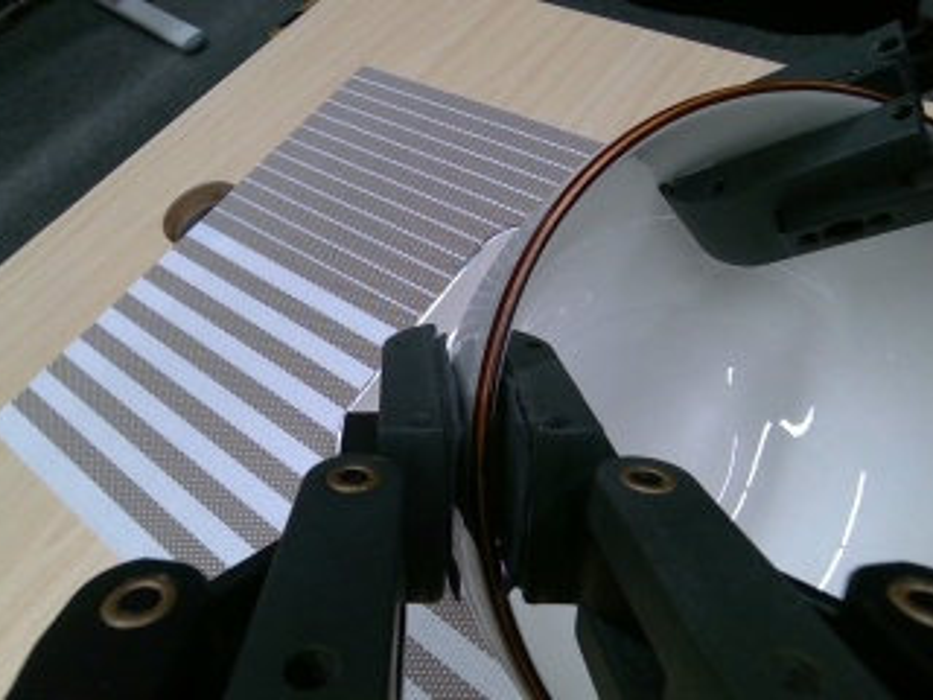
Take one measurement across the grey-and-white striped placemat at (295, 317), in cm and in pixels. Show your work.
True size: about 30.0 cm
Endpoints: (89, 524), (501, 111)
Size in the image = sqrt((501 - 89)^2 + (524 - 111)^2) = 583 px
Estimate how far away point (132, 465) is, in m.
0.285
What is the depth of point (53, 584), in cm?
26.1
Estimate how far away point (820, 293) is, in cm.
15.2
